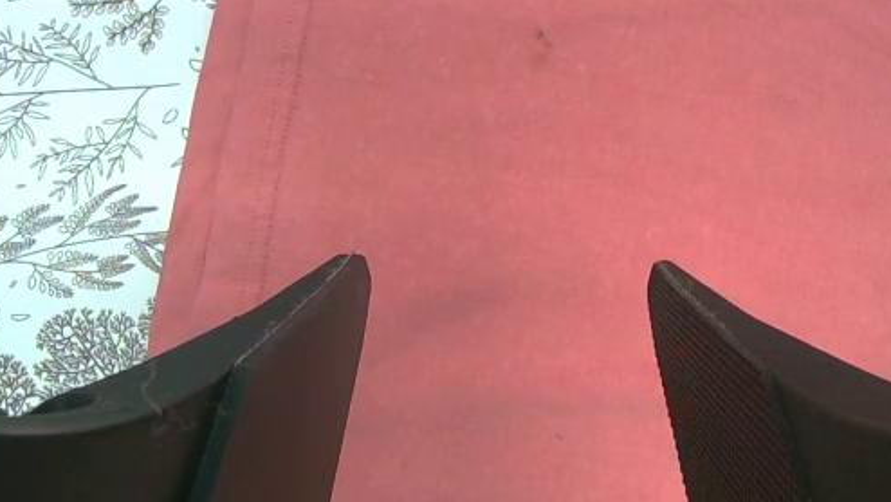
the cloth seen at (668,22) camera depth (millimetres) = 249
the cloth seen at (668,22) offset left or right (millimetres; positive means left) = -57
